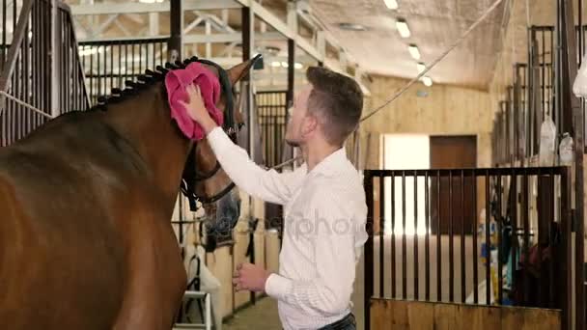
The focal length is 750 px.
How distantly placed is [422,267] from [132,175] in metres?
7.59

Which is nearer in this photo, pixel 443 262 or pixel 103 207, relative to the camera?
pixel 103 207

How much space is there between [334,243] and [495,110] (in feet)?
44.1

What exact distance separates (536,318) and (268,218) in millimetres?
5198

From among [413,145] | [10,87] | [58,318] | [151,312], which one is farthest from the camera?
[413,145]

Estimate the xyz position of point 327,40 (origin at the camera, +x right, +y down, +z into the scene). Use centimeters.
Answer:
(56, -204, 1226)

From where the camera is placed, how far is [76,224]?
5.06 feet

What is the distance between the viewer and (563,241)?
9.32ft

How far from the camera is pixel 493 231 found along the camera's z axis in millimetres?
8703

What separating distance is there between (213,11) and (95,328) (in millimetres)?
8735

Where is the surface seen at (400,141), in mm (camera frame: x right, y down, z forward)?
(2433, -539, 17109)

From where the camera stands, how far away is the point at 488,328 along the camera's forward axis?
3.04 metres

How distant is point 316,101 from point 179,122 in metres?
0.52

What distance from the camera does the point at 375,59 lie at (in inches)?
543

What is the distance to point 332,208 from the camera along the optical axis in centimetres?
157

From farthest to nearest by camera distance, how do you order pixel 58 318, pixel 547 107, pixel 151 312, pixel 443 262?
pixel 443 262
pixel 547 107
pixel 151 312
pixel 58 318

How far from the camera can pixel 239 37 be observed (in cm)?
844

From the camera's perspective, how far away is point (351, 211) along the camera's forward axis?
1598mm

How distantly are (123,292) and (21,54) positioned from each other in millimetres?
1999

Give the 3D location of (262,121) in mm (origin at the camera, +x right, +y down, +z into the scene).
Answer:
(-502, -702, 11992)

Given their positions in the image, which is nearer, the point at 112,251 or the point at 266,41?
the point at 112,251

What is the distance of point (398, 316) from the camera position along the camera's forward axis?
10.5 ft

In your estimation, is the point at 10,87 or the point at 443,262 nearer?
the point at 10,87
